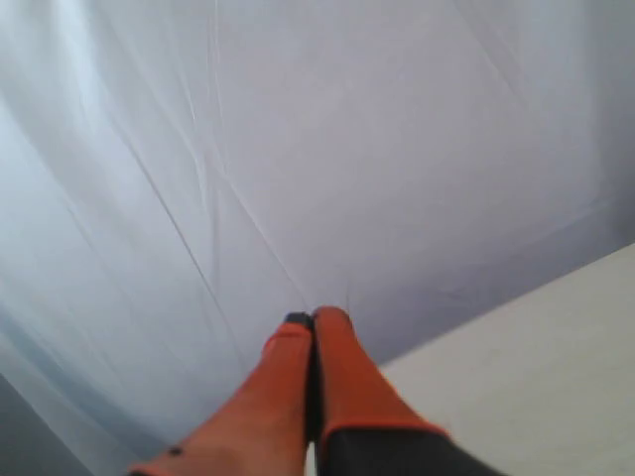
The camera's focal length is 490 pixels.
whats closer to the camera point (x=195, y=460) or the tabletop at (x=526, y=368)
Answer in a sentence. Point (x=195, y=460) is closest.
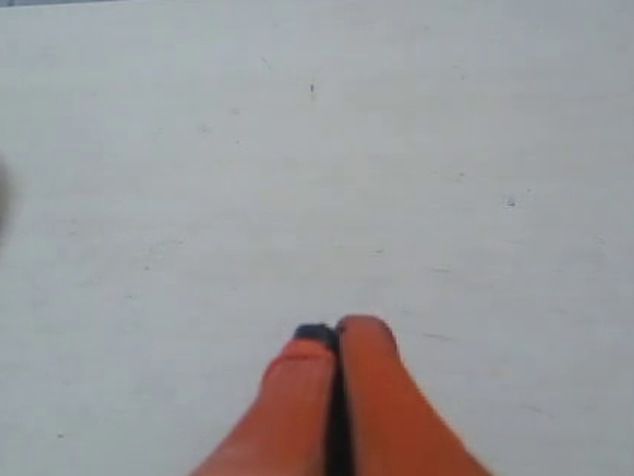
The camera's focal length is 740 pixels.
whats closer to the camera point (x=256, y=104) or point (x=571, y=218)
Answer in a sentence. Point (x=571, y=218) is closest.
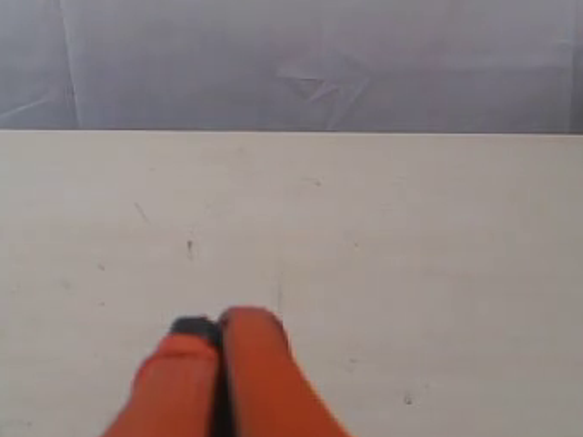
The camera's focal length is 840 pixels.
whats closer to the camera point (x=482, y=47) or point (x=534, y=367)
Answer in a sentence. Point (x=534, y=367) is closest.
